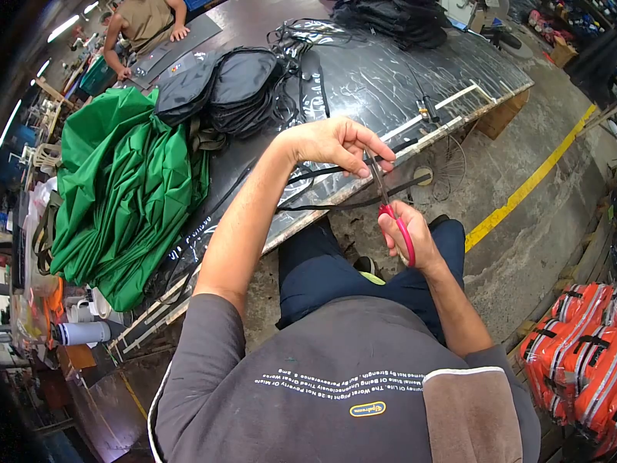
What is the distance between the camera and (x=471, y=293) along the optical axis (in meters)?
1.067

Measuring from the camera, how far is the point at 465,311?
322 millimetres

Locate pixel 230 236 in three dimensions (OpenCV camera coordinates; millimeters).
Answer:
(-114, 6, 331)

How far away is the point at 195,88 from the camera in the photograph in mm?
452

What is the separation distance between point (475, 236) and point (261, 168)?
128.9 cm

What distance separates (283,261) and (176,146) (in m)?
0.393

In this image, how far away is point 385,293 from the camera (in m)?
0.531

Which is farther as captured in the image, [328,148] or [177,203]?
[177,203]

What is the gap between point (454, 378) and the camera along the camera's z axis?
17.5 centimetres

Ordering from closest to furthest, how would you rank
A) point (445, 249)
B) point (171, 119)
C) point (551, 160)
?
point (171, 119), point (445, 249), point (551, 160)

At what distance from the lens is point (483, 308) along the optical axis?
102.3 cm

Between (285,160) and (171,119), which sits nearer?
(285,160)

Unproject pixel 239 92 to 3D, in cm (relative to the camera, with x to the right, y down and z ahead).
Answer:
(-18.3, -34.7, 50.7)

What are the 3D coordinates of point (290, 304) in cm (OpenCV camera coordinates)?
(-4.7, 17.7, 56.3)

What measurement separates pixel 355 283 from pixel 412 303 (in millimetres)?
148

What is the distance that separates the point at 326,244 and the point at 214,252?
336mm

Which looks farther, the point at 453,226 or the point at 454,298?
the point at 453,226

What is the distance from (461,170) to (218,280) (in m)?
1.396

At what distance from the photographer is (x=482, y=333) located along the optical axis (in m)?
0.311

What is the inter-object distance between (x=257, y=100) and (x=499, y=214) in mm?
1440

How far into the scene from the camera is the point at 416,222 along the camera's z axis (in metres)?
0.348

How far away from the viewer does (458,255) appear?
569 mm

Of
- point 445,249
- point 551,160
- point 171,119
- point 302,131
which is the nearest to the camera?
point 302,131
